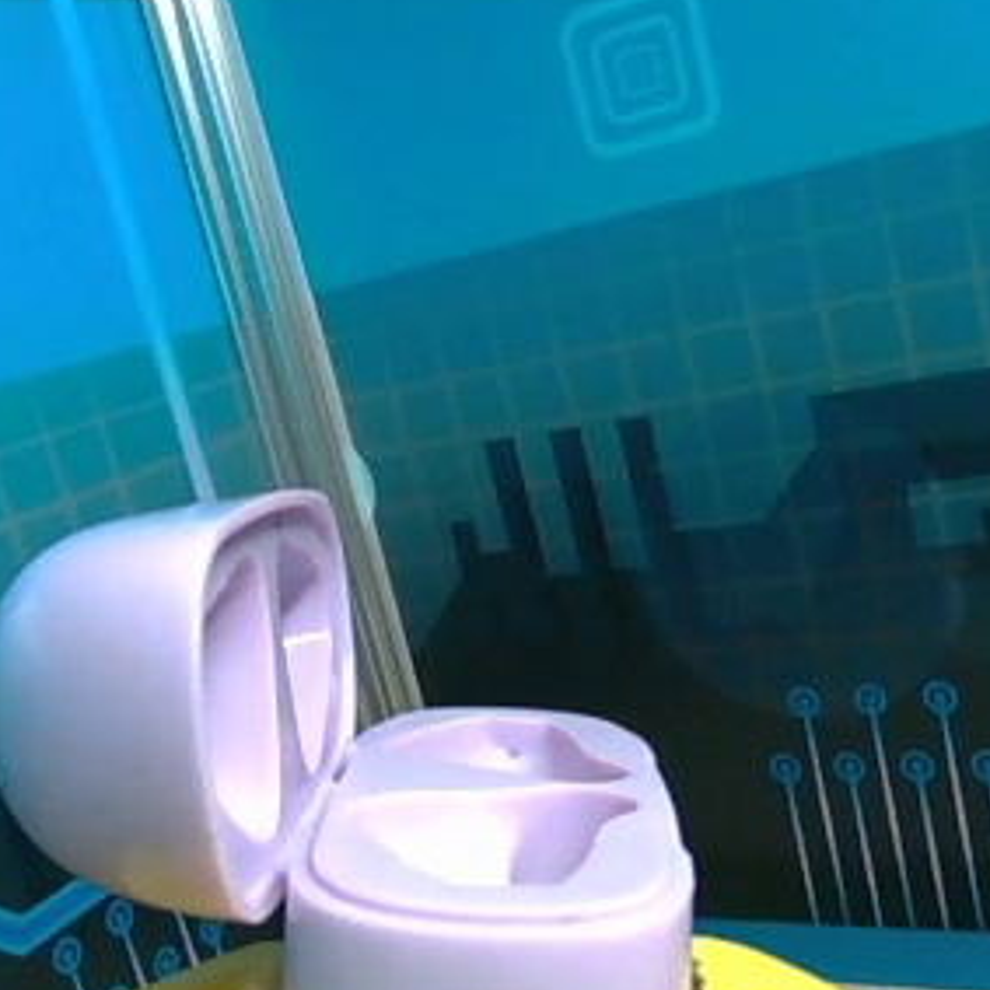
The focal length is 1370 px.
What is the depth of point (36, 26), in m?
0.716
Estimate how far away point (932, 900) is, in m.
0.742
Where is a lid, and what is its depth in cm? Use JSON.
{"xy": [169, 655], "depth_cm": 7.2}
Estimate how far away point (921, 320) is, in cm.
65.2
